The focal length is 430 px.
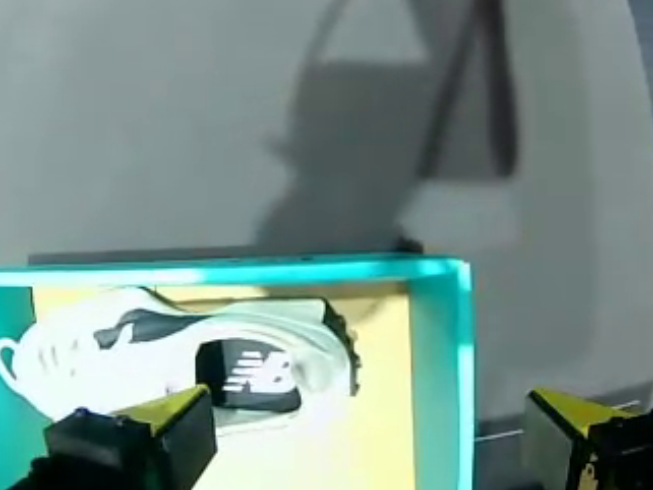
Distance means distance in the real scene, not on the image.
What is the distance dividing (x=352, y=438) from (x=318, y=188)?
0.215m

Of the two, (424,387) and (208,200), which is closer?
(424,387)

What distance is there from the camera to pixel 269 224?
35.2cm

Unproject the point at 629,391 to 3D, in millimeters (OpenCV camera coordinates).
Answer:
(312, 158, 351)

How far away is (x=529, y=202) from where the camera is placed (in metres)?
0.350

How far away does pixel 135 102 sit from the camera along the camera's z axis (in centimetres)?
35.3

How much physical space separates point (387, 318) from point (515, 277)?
0.119 metres

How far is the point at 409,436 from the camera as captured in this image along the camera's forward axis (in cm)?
34.8

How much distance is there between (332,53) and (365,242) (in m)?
0.167

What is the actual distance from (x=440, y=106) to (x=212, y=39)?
0.705ft

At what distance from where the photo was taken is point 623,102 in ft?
1.147

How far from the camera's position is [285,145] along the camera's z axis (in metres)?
0.351

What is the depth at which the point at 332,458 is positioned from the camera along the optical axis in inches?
13.63

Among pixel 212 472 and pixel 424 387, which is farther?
pixel 212 472

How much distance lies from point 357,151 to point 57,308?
31.1cm

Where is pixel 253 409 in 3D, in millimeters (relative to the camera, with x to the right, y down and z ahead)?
(-56, 119, 295)

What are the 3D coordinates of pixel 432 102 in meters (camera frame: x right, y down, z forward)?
(0.089, -0.124, 0.350)

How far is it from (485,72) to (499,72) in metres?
0.014

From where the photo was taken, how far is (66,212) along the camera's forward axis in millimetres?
353

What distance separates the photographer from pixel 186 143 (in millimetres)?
352

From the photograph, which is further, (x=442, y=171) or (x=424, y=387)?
(x=442, y=171)
